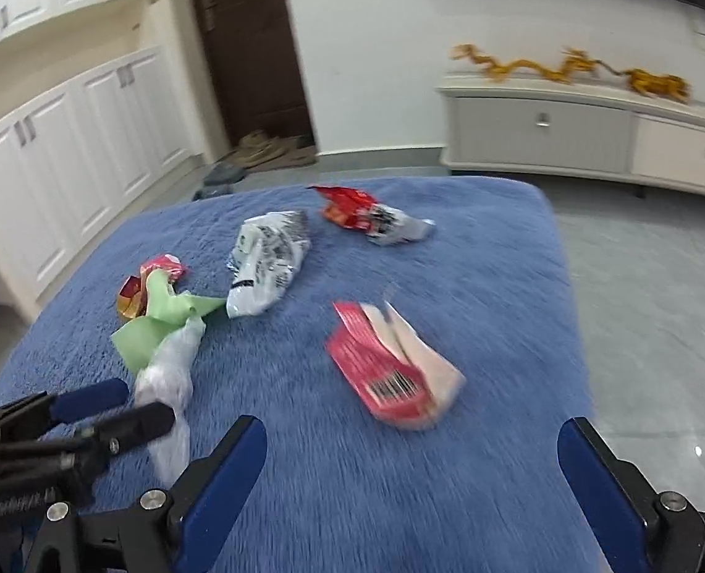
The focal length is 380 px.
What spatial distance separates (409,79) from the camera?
1308 millimetres

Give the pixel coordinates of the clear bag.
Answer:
(171, 376)

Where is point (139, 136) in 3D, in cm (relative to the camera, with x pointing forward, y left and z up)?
(187.4, 128.4, 88.9)

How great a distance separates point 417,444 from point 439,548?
0.052m

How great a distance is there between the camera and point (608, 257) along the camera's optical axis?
0.900 m

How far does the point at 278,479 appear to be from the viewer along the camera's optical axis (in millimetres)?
169

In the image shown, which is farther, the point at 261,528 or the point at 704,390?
the point at 704,390

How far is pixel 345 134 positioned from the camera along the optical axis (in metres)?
1.564

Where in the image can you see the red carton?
(393,369)

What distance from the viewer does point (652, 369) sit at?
23.92 inches

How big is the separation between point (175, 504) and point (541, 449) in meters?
0.153

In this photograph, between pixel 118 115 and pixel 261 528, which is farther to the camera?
pixel 118 115

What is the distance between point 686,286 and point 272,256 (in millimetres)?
1074

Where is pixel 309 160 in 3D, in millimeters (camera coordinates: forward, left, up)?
(1864, 232, 639)

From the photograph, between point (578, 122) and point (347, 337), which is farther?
point (578, 122)

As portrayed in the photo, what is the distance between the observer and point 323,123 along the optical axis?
156.2cm

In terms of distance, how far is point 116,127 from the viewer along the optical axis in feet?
5.576

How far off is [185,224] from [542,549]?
458 millimetres

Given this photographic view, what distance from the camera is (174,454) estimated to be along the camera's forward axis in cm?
17.5
